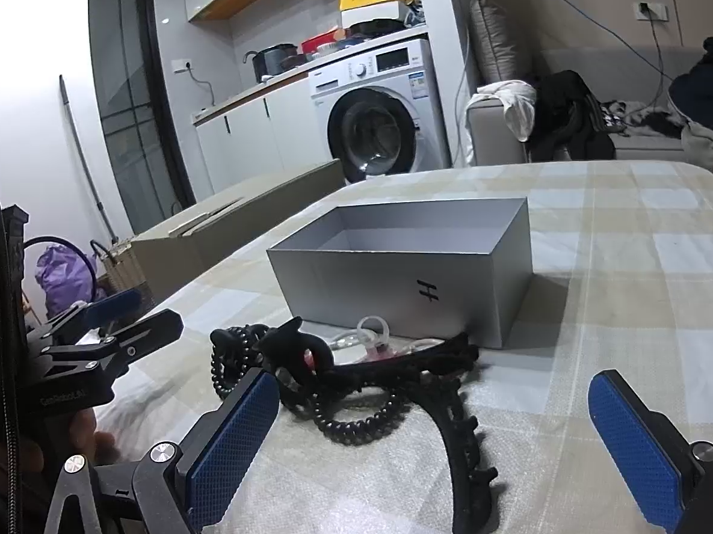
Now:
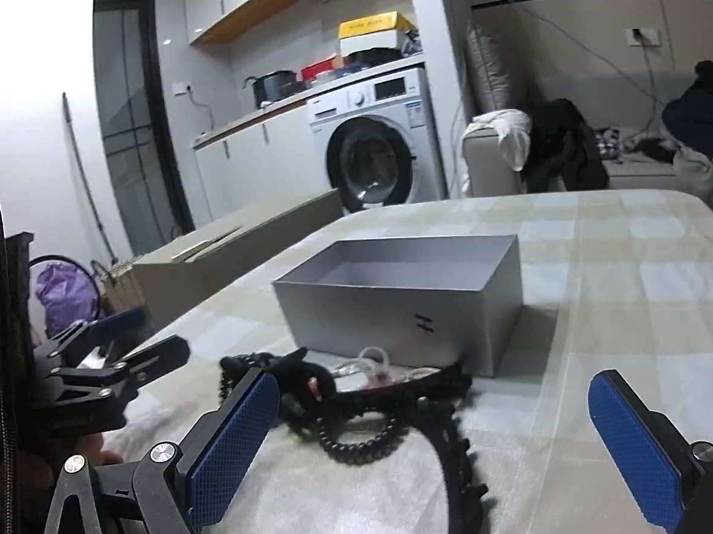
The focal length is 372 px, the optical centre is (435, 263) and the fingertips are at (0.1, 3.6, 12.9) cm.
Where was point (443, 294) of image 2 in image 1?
[448, 259]
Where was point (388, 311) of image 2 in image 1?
[390, 278]
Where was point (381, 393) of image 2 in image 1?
[381, 367]
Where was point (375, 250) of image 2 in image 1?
[376, 216]
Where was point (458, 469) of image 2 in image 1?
[464, 451]
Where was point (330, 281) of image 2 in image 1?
[328, 247]
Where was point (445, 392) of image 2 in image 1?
[450, 365]
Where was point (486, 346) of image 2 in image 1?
[494, 316]
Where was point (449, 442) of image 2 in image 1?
[455, 421]
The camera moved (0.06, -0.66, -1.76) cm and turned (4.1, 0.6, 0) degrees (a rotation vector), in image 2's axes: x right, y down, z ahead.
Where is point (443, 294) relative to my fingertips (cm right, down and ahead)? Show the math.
In image 1: (448, 259)
Lens distortion: small
With the camera's turn undone = (448, 259) rotated by (-4.1, -0.6, 0) degrees = (444, 286)
Disparity in y = 286 − 294 = -8 px, too small to triangulate
Estimated depth ≈ 22.9 cm
Right of the camera = (x − centre x) × depth ÷ focal length = (443 − 435) × 22.9 ÷ 372 = 0.5 cm
Down from the camera = (y − centre y) × depth ÷ focal length = (294 − 263) × 22.9 ÷ 372 = 1.9 cm
Offset = (right, down, depth) − fingertips = (0.5, 1.9, 22.9) − (0.1, 3.6, 12.9) = (0.4, -1.7, 10.0) cm
If I closed now, would that point be between the fingertips? no
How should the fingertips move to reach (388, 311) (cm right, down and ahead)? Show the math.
In image 1: (390, 278)
Lens distortion: small
With the camera's turn undone = (390, 278) rotated by (-4.1, -0.6, 0) degrees = (386, 305)
Disparity in y = 305 − 311 = -6 px, too small to triangulate
Estimated depth ≈ 25.0 cm
Right of the camera = (x − centre x) × depth ÷ focal length = (388 − 435) × 25.0 ÷ 372 = -3.2 cm
Down from the camera = (y − centre y) × depth ÷ focal length = (311 − 263) × 25.0 ÷ 372 = 3.2 cm
Offset = (right, down, depth) − fingertips = (-3.2, 3.2, 25.0) − (0.1, 3.6, 12.9) = (-3.3, -0.4, 12.1) cm
If I closed now, would that point be between the fingertips? no
